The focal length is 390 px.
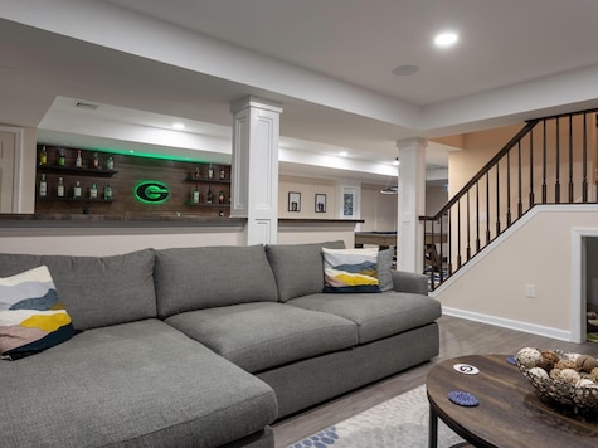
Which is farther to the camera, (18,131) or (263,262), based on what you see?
(18,131)

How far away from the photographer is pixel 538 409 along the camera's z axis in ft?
4.81

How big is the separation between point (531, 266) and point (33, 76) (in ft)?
16.0

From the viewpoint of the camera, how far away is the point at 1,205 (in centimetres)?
479

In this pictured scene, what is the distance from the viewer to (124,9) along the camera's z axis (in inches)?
102

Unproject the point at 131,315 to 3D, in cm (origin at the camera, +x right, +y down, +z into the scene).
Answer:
(-96, 52, 224)

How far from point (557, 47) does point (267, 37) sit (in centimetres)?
229

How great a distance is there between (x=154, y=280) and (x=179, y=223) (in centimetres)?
83

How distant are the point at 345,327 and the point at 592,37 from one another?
2837 millimetres

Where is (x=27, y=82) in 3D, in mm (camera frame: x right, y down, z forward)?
(-2286, -1192, 3222)

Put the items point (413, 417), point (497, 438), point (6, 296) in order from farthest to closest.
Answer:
point (413, 417), point (6, 296), point (497, 438)

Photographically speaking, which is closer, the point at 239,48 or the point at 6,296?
the point at 6,296

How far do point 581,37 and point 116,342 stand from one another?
372 cm

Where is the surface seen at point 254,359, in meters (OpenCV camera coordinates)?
(-0.22, 0.68, 1.99)

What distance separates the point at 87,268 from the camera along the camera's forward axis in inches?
86.0

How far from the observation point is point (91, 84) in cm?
322

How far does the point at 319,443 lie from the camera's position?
1.93 meters

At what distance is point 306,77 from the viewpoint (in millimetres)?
3615

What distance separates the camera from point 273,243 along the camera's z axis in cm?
366

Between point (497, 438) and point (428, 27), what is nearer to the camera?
point (497, 438)

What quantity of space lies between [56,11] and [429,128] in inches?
152

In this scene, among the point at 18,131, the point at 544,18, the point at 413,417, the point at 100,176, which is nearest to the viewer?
the point at 413,417

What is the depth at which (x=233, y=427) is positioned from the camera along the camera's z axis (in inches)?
54.9
